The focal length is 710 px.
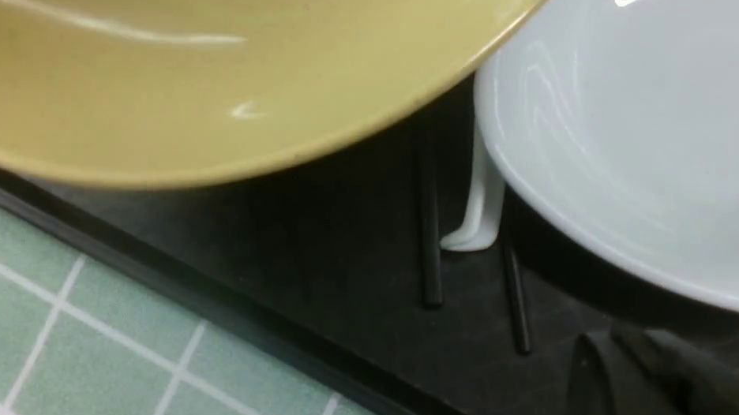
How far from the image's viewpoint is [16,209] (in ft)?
0.802

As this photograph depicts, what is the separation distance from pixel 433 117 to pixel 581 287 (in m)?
0.068

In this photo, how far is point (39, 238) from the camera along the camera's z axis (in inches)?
9.54

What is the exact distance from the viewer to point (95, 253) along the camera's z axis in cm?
23.7

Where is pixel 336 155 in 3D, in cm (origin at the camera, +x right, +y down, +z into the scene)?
(-1.1, -1.7, 23.0)

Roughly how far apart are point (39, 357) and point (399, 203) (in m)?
0.127

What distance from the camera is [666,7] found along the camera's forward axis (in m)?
0.215

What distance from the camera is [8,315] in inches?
9.37

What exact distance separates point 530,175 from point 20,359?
0.173 metres

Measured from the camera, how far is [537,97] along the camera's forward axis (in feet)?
0.658

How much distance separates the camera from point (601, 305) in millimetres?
206

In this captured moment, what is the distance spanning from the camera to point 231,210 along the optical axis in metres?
0.233

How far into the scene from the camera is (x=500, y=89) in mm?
193

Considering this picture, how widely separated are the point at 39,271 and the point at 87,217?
0.024 metres

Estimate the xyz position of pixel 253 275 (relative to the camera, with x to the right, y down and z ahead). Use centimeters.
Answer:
(-3.7, 2.2, 22.6)

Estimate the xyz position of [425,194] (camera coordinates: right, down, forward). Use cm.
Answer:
(1.7, -0.4, 22.1)

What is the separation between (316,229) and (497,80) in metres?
0.074

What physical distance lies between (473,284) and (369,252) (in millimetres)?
33
